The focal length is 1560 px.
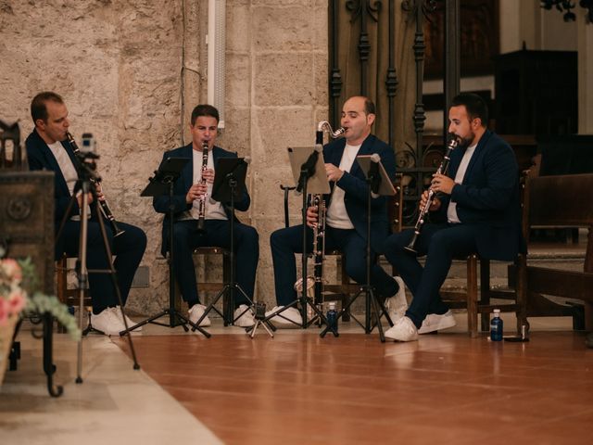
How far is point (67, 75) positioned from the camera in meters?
9.97

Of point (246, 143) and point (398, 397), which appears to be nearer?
point (398, 397)

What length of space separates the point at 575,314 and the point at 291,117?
92.4 inches

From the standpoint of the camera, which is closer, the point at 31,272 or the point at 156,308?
the point at 31,272

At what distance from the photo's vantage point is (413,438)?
498 centimetres

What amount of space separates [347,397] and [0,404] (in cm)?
131

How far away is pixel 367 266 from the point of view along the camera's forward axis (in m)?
8.57

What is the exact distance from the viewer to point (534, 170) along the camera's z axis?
9.00m

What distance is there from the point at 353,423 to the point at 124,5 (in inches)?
208

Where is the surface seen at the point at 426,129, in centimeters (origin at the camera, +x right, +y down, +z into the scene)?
(156, -112, 1875)

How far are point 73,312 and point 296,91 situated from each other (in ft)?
6.97

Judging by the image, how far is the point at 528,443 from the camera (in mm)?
4906

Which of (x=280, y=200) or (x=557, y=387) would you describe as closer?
(x=557, y=387)

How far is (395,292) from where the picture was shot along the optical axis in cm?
919

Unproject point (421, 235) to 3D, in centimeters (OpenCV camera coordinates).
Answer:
(70, 8, 880)

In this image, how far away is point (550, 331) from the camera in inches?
359

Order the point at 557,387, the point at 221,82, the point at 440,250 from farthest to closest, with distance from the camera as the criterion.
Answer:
the point at 221,82, the point at 440,250, the point at 557,387

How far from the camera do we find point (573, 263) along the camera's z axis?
36.0 feet

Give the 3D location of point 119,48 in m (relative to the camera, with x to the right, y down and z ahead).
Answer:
(-1.14, -1.11, 10.01)

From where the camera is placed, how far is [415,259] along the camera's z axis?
352 inches

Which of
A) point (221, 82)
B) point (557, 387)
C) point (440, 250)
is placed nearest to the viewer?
point (557, 387)

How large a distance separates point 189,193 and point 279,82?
1493mm

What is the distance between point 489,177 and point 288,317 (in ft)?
5.10
